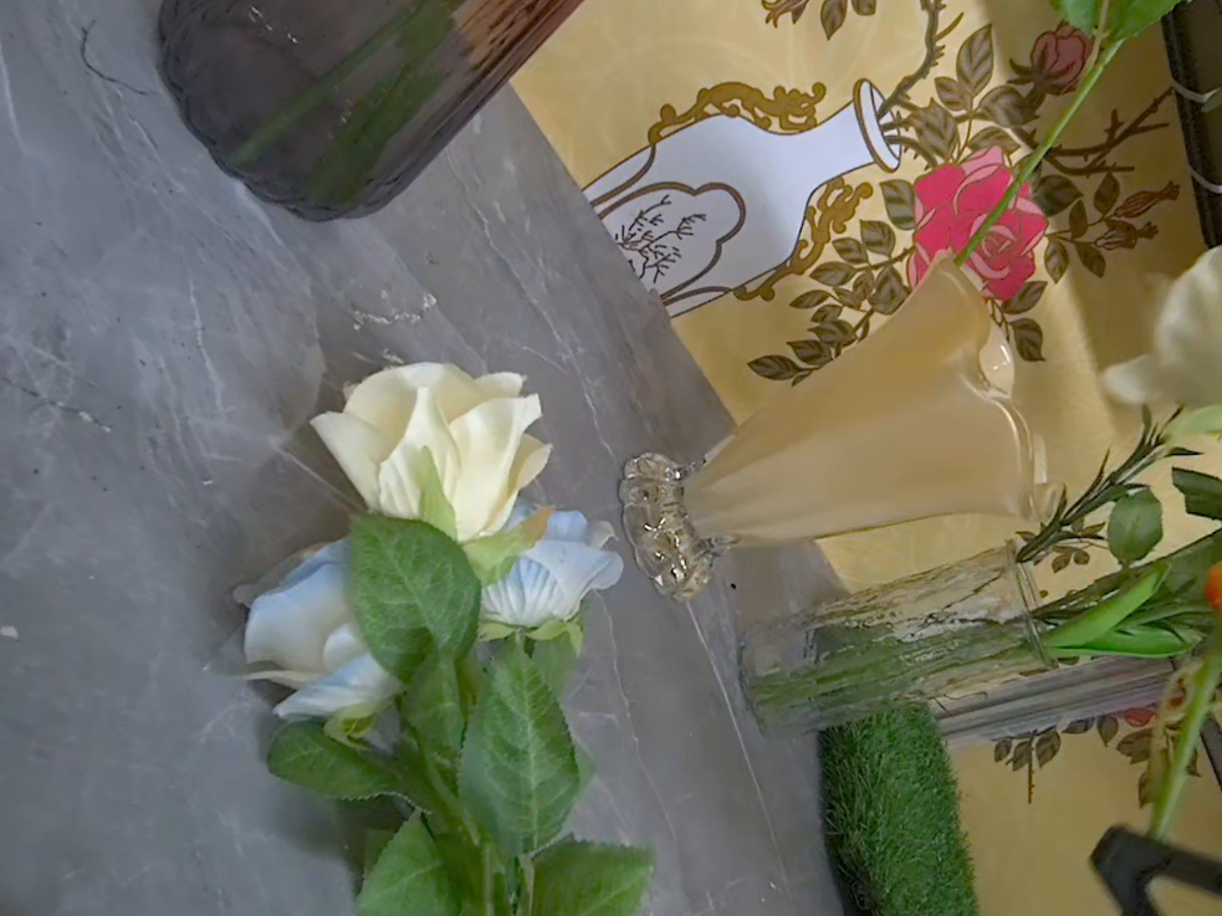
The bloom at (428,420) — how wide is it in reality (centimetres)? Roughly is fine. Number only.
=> 6
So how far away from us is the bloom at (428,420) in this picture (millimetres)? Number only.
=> 276
